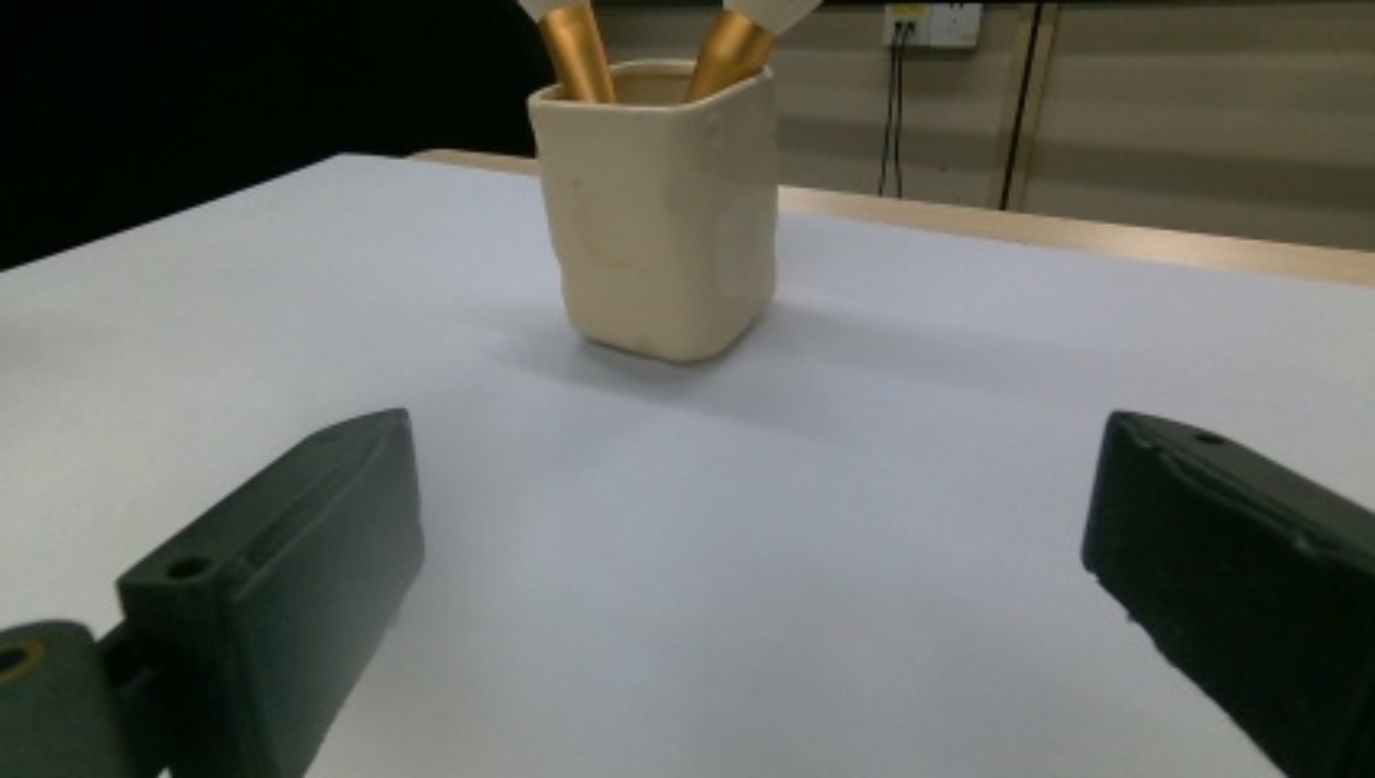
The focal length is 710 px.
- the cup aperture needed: 9.9 cm.
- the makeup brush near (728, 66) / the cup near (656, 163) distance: 5.7 cm.
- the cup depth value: 25.0 cm.
